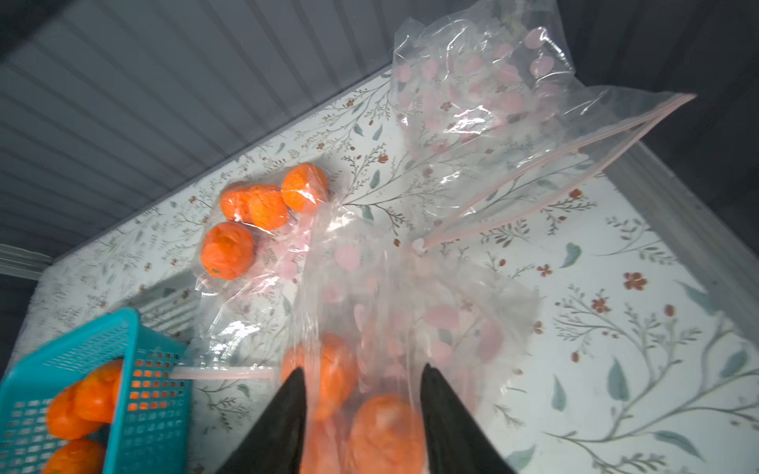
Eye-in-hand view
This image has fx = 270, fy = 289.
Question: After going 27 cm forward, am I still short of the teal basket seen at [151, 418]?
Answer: nope

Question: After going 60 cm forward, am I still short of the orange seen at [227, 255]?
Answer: nope

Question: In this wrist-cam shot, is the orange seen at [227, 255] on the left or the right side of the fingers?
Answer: left

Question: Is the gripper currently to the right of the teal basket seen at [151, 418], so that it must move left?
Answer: yep

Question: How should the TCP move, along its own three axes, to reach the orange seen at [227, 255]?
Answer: left 19.8 cm / down 10.5 cm / forward 25.4 cm

